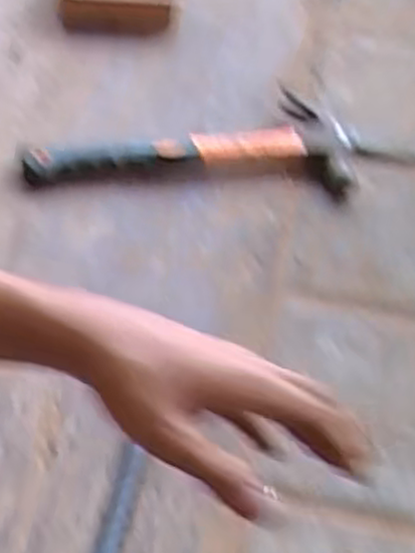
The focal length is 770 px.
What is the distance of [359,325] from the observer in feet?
2.356

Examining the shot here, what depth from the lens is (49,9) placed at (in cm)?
97.1

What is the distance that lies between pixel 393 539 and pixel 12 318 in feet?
1.218

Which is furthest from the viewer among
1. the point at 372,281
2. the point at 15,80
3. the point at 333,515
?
the point at 15,80

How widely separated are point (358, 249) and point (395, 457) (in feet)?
0.719

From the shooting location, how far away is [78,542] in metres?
0.553

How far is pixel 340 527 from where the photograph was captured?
0.581 m

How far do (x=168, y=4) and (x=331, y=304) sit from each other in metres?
0.452

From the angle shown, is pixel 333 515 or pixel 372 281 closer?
pixel 333 515

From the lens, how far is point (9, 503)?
56.9 centimetres

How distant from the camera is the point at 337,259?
0.752 meters

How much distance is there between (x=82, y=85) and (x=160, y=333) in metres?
0.562

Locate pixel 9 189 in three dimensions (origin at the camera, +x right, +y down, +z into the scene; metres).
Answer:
(-0.205, -0.090, 0.792)

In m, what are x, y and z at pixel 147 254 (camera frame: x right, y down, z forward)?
(-0.058, -0.020, 0.738)

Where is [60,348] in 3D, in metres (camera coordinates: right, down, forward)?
(-0.069, 0.034, 0.357)

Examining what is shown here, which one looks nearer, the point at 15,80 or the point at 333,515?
the point at 333,515

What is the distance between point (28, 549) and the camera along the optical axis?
54.7 cm

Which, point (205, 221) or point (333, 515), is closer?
point (333, 515)

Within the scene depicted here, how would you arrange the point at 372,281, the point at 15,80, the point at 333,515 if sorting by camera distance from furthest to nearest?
1. the point at 15,80
2. the point at 372,281
3. the point at 333,515

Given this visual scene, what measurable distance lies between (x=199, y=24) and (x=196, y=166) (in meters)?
0.313

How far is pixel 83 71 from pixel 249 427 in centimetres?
57.9

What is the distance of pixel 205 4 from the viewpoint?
1074 millimetres

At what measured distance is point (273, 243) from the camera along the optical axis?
0.754m
